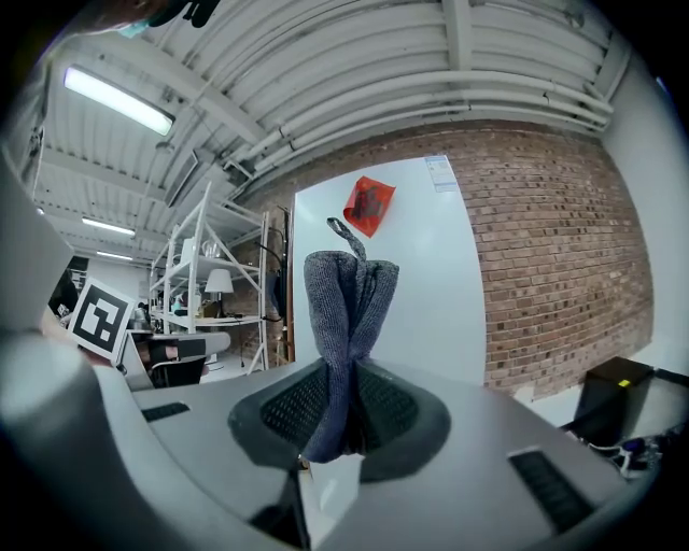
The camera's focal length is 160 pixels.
<question>camera to the cloth at pixel x=347, y=307 distance pls
In inches, please. Answer in JSON.</question>
<answer>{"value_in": 4.1}</answer>
<question>What's the camera depth reading for the spot at x=229, y=305 (inches)? Answer in JSON.</question>
<answer>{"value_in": 64.6}</answer>
<question>How far into the scene is the spot at x=403, y=201, counting from the camera (inches)? Answer in JSON.</question>
<answer>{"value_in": 15.9}</answer>
<question>I want to know how far the spot at x=249, y=241 is from the camera. In inches, please. Answer in JSON.</question>
<answer>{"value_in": 63.2}</answer>
<question>What's the camera's distance to the spot at x=436, y=262 (inches)? Answer in JSON.</question>
<answer>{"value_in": 14.2}</answer>
<question>Am I right that the spot at x=307, y=343 is closer to the camera than the spot at x=433, y=306, or not? Answer in JSON.</question>
<answer>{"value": false}</answer>
